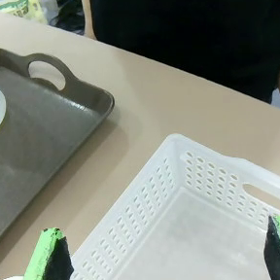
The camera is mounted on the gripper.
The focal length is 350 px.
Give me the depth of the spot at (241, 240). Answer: The depth is 333 millimeters.
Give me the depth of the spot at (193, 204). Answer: The depth is 365 millimeters.
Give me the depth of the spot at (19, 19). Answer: The depth is 647 millimeters.
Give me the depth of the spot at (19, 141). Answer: The depth is 446 millimeters.
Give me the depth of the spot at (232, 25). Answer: The depth is 473 millimeters.
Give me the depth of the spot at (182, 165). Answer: The depth is 351 millimeters.
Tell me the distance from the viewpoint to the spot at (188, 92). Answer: The camera is 463 millimeters from the spot at (188, 92).
